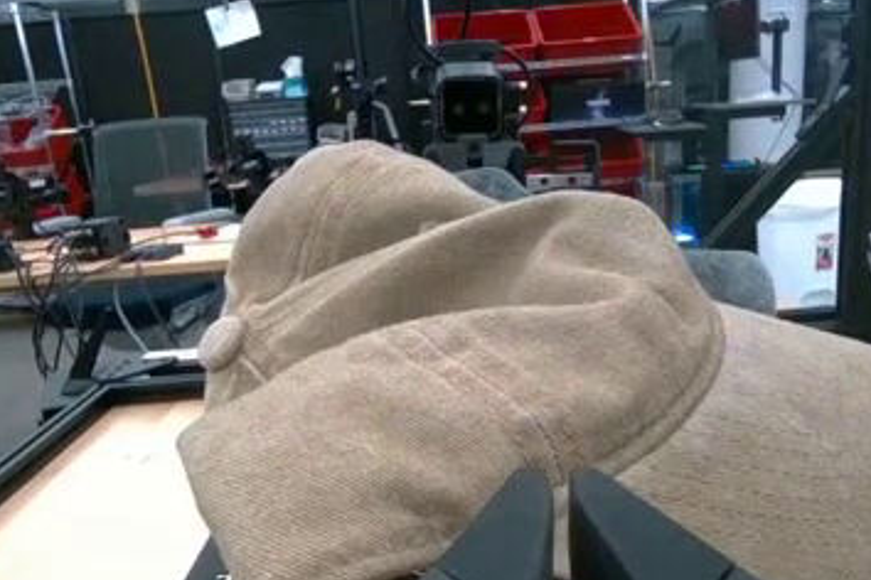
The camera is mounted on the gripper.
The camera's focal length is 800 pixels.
### Which direction, left or right, aligns the end effector with the tan hat at column 461, row 337? Format: JSON
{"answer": "left"}

### how far away is the tan hat at column 461, row 337 from the camera in this shot
Measure in m. Format: JSON
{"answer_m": 0.17}

